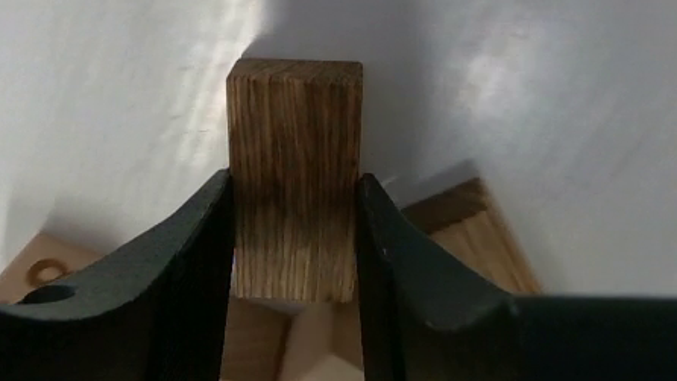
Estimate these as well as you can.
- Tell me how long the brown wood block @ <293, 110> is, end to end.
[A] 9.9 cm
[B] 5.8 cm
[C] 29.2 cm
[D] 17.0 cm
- B
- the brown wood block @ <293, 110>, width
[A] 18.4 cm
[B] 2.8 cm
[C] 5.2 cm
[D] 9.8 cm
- B
